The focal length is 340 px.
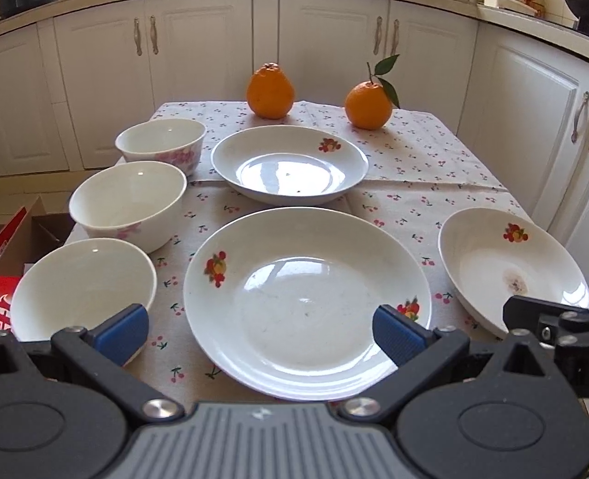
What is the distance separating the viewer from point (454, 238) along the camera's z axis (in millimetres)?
312

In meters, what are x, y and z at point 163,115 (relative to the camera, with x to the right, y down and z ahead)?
(-0.231, -0.221, 0.556)

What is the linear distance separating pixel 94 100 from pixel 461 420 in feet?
4.627

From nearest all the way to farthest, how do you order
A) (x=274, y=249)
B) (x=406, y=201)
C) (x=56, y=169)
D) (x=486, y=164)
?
(x=274, y=249) → (x=406, y=201) → (x=486, y=164) → (x=56, y=169)

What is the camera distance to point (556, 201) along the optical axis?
753mm

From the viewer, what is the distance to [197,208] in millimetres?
358

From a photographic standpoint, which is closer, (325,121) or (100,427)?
(100,427)

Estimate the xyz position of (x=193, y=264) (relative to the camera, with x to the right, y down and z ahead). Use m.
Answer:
(-0.074, 0.019, 0.248)

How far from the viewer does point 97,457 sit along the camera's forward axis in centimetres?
4.1

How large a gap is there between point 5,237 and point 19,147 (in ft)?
2.904

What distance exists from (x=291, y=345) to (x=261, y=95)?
16.62 inches

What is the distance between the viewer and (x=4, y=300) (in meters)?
0.378

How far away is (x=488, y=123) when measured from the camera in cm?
106.2

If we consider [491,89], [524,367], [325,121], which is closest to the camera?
[524,367]

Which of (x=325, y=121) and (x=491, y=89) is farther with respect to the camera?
(x=491, y=89)

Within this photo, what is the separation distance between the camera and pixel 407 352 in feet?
0.364

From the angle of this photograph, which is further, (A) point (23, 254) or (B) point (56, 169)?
(B) point (56, 169)

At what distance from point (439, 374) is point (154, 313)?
0.743 ft

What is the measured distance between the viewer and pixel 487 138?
1.081 m

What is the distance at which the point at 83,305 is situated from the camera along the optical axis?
0.226 meters

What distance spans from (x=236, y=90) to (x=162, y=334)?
1.085 m

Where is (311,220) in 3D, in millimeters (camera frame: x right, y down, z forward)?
(15, -17, 310)

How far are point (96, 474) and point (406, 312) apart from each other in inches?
9.39
